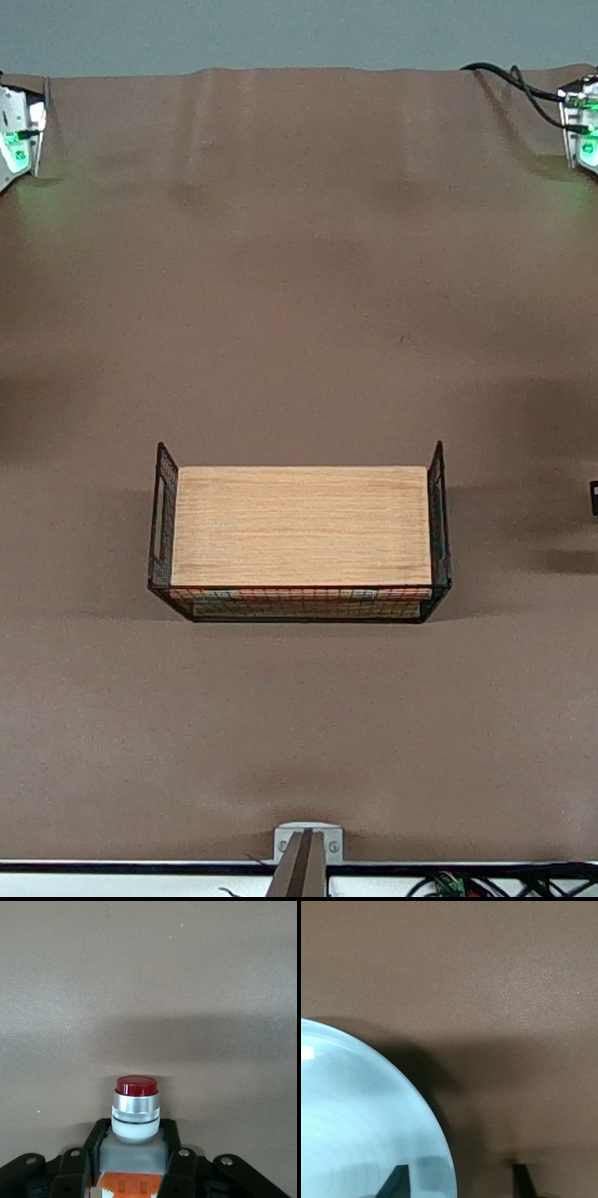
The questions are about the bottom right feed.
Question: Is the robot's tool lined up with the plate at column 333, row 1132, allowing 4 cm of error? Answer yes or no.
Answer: no

